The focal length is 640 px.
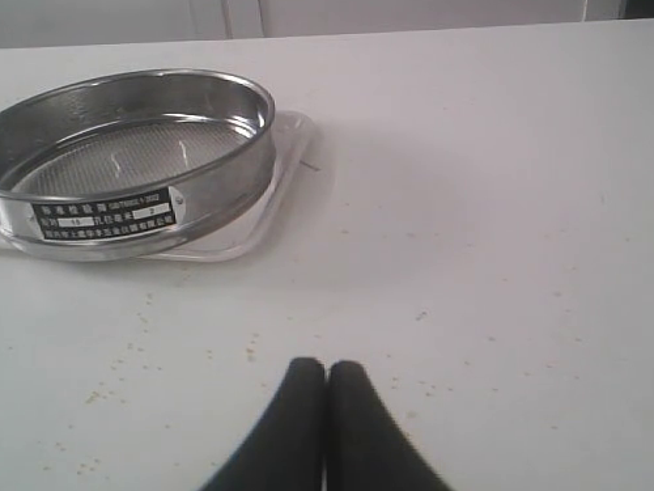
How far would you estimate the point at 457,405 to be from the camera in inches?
11.87

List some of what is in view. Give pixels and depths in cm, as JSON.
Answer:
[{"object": "white tray", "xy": [281, 165], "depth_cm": 47.7}, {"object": "white table", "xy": [500, 276], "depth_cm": 36.9}, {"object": "steel sieve", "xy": [106, 204], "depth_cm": 36.9}]

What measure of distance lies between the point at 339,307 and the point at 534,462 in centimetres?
13.1

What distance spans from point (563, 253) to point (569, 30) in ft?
1.20

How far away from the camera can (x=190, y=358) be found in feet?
1.12

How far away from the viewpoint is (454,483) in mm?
271

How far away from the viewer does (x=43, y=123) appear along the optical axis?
0.50 meters

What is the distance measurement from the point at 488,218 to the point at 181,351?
0.21 m

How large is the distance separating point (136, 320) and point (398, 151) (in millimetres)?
235

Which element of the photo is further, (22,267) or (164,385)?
(22,267)

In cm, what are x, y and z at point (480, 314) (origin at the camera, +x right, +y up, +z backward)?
(8.2, -3.7, -34.6)

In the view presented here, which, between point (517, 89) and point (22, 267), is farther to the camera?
point (517, 89)

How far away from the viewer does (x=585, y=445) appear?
279mm

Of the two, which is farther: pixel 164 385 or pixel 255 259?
pixel 255 259

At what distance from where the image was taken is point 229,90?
1.659 ft

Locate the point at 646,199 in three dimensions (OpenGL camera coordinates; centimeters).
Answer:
(20.4, 2.9, -41.4)

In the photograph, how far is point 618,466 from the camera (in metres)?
0.27

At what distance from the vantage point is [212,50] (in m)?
0.70
